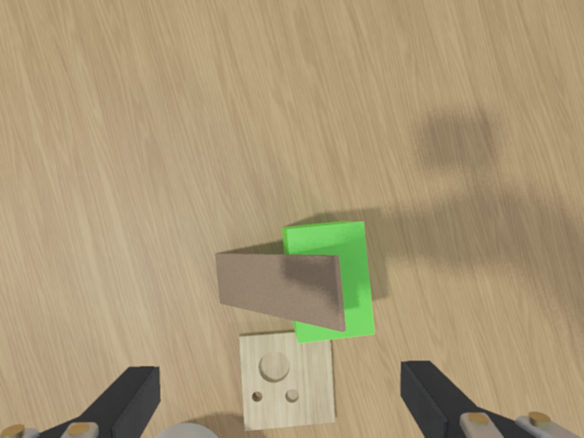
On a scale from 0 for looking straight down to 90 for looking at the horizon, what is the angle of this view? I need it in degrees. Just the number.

4

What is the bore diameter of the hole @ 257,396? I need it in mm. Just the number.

10

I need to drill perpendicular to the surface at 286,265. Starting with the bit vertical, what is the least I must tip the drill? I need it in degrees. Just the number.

55

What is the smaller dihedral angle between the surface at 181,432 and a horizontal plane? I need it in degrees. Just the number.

86

